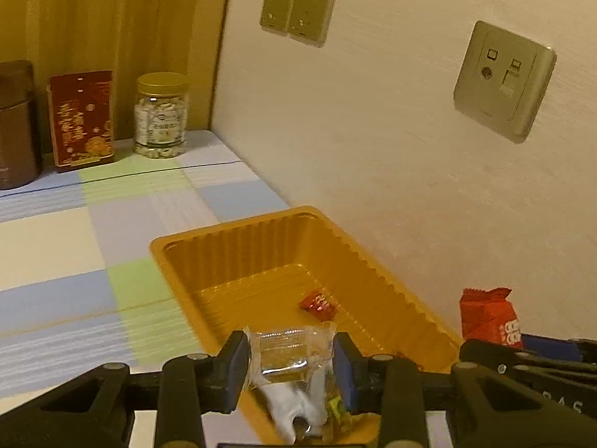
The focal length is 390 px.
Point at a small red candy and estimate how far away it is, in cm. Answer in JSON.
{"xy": [318, 305], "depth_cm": 41.2}
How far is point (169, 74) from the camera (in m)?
0.616
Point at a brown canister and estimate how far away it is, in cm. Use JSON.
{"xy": [5, 125], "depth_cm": 44.5}
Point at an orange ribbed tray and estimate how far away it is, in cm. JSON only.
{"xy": [251, 251], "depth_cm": 43.8}
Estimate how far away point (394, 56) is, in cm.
37.4
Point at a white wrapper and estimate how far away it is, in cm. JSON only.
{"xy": [290, 408], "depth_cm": 27.2}
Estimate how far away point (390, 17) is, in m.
0.361
